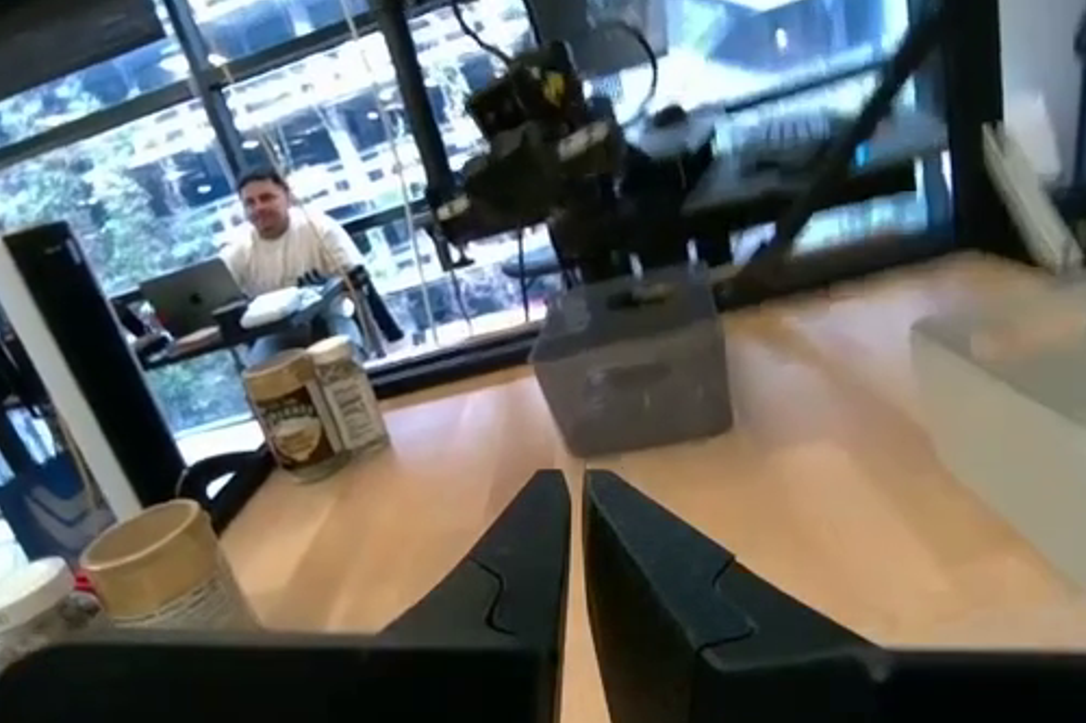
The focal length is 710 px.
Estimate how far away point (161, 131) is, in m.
3.200
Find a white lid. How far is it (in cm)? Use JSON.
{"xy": [35, 587], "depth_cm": 33.7}
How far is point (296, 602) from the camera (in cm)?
45.6
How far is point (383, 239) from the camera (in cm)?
334.9
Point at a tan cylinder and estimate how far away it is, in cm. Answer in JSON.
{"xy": [157, 567], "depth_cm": 32.9}
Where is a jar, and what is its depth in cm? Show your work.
Position in the image: (348, 394)
Edges: (328, 340), (371, 449)
Span in pixels = √((371 - 328)² + (449 - 340)²) = 117 px
Real span ≈ 10.9 cm
Depth = focal length × real span / span in pixels = 710 × 10.9 / 117 = 66.1 cm
